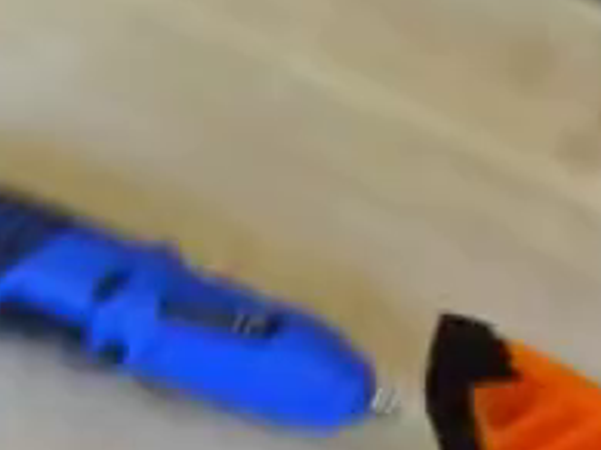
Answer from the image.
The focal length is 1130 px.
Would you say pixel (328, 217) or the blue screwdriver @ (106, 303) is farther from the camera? pixel (328, 217)
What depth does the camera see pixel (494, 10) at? approximately 24.3in
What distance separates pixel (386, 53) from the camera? approximately 22.5in
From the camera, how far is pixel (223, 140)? approximately 19.9in
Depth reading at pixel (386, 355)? approximately 19.7in
